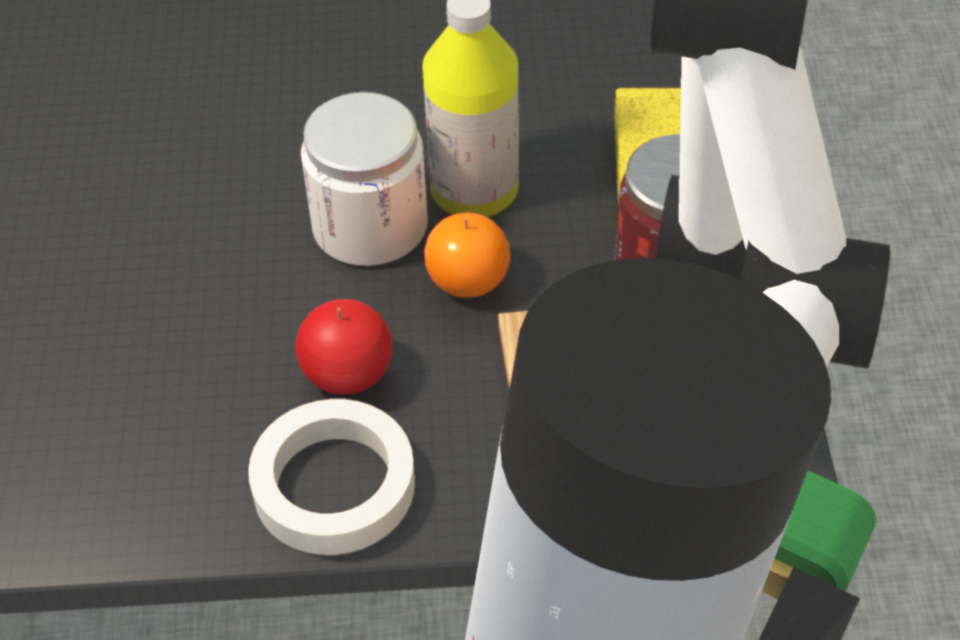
1. Could you work out the distance between the spot at pixel column 561, row 575 and the jar seen at column 365, row 178? I need it in centimeters.
approximately 68.9 centimetres
2. Estimate the distance that separates the spot at pixel column 763, row 598 and the bottle seen at column 471, row 113. I need it in centimeters.
approximately 110.3 centimetres
3. For the log: distance between the spot at pixel column 307, row 326 and the spot at pixel column 795, row 161? I need it in centimeters.
approximately 48.5 centimetres
